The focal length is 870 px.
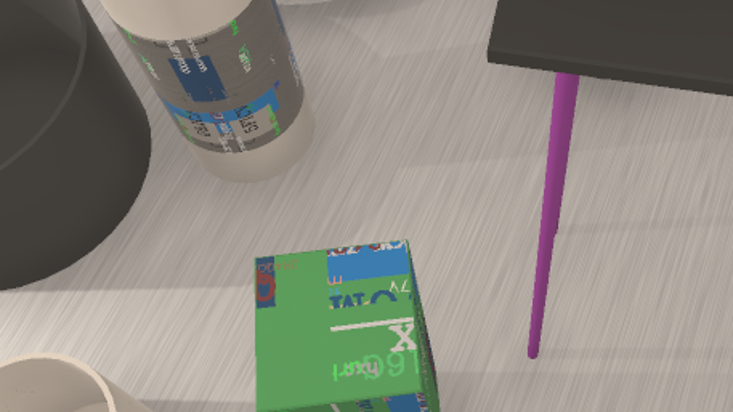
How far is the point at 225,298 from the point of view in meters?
0.58

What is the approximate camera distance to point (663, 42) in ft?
0.83

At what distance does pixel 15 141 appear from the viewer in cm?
65.5

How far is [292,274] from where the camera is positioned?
369mm

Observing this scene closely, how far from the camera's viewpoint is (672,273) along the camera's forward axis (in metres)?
0.55

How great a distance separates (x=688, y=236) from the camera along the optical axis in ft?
1.83
